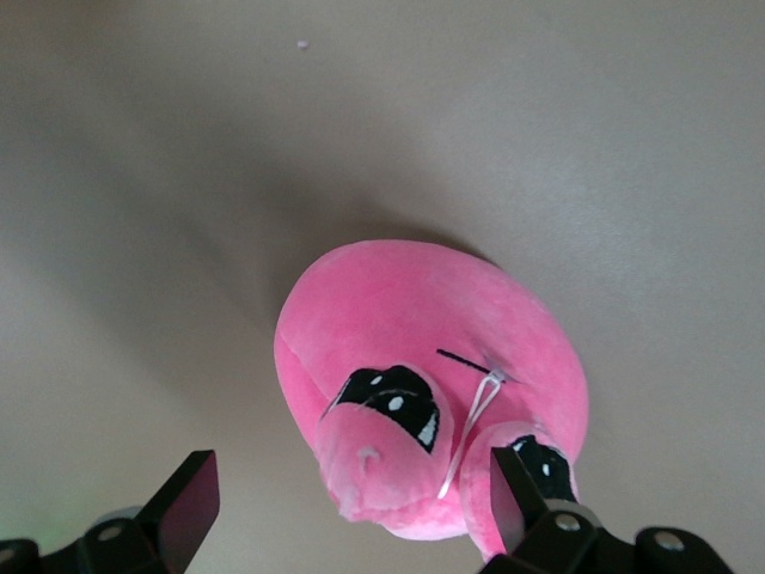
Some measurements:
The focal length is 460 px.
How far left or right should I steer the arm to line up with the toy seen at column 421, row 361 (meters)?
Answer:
right 0.026 m
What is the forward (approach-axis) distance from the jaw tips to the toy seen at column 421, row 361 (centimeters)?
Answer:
2.8 cm
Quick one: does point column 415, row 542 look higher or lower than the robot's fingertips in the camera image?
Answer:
lower
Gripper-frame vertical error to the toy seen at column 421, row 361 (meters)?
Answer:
up 0.027 m
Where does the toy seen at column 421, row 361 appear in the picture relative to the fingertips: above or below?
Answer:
above
